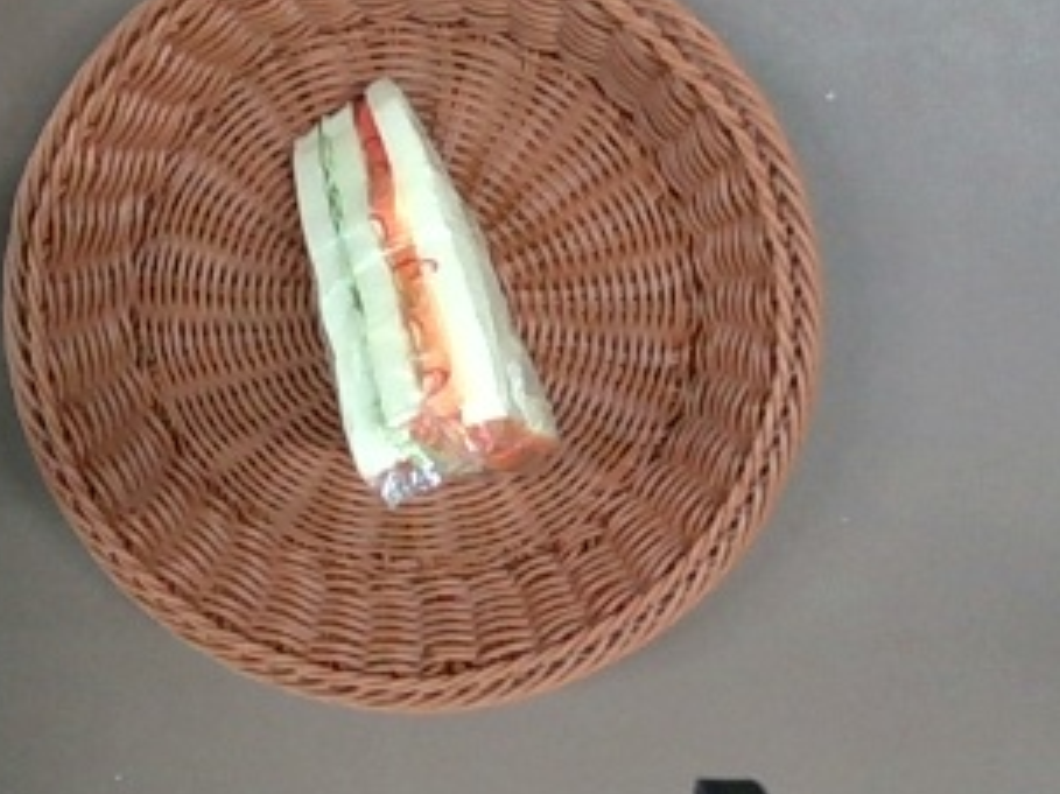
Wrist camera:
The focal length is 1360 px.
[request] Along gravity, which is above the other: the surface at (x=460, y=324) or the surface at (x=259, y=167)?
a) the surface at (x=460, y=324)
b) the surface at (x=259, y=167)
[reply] a
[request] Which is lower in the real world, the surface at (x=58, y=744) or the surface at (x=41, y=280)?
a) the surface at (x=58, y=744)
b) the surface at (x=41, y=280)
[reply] a
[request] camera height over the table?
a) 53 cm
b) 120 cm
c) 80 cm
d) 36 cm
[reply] a
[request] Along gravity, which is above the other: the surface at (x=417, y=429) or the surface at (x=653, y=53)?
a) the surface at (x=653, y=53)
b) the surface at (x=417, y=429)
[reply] b
